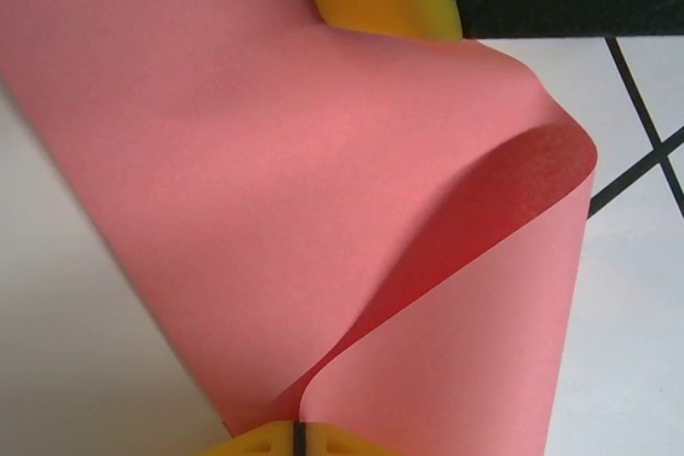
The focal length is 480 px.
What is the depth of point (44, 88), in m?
0.083
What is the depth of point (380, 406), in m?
0.100
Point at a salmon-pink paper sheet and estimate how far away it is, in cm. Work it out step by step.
Position in the image: (342, 214)
Endpoints: (191, 372), (320, 21)
Span in the image = sqrt((320 - 191)**2 + (372 - 21)**2) = 374 px
Real span ~ 7.4 cm
Depth = focal length * real span / span in the image = 480 * 7.4 / 374 = 9.5 cm
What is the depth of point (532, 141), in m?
0.112
